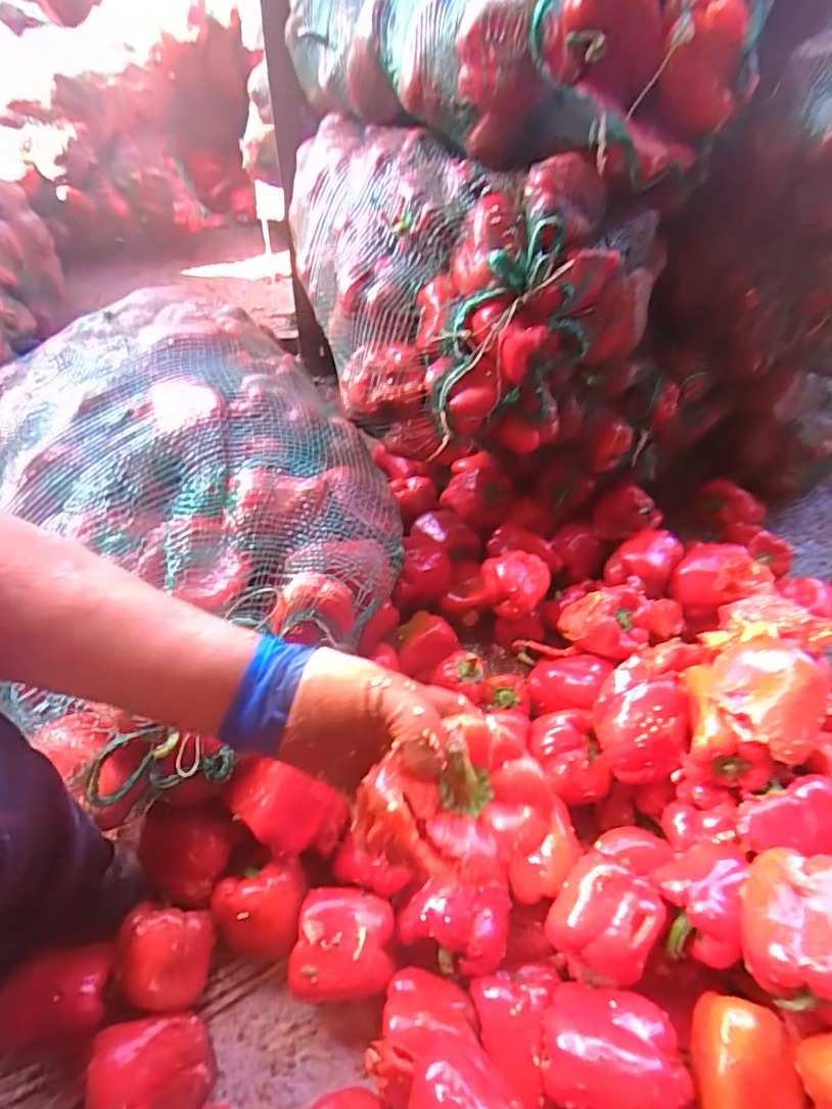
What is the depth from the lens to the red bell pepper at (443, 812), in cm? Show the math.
Edges: (356, 795), (554, 795)
True size across the view ≈ 11.6 cm
Size in the image = 554 - 356 = 198 px
Focal length ≈ 570 px
Depth = focal length * true size / size in the image = 570 * 11.6 / 198 = 33.4 cm
